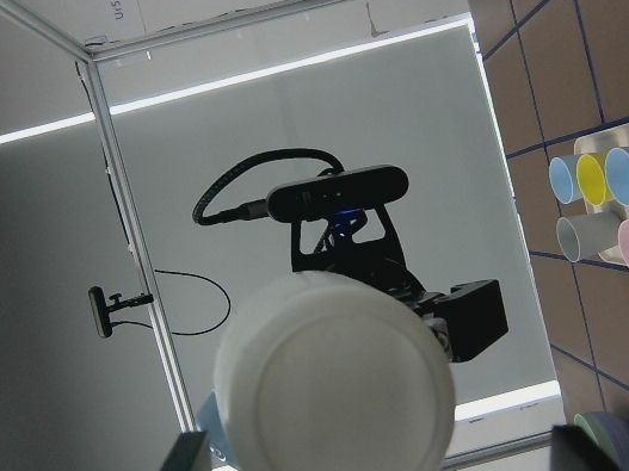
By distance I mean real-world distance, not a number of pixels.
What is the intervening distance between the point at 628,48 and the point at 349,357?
2.507ft

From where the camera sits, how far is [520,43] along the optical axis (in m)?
1.087

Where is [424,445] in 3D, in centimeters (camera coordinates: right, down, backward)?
(3.7, 7.1, -18.7)

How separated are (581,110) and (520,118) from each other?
0.892 feet

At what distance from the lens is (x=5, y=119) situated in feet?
7.120

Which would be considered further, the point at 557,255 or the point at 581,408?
the point at 581,408

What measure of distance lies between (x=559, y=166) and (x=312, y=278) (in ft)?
2.575

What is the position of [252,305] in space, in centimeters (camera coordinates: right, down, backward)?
(-2.6, 3.0, -23.4)

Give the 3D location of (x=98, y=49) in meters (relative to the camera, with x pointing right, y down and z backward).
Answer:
(-0.507, -0.438, -1.328)

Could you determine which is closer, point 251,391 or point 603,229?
point 251,391

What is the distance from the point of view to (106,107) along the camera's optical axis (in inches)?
51.54

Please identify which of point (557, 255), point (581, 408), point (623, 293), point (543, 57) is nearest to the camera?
point (623, 293)

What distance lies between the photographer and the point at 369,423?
0.187 metres

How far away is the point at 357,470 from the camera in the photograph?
18.8 cm

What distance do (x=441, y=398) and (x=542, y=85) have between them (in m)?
0.995

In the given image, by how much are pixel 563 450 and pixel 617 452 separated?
1.032 m

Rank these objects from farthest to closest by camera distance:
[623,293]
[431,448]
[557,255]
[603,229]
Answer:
[557,255] → [623,293] → [603,229] → [431,448]

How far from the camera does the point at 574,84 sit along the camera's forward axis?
92.1 cm

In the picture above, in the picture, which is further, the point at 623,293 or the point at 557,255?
the point at 557,255

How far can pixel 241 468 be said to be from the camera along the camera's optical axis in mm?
192

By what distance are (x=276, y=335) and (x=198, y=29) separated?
51.19 inches

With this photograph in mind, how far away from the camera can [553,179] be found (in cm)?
92.7

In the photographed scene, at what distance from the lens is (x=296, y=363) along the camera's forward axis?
18.9cm
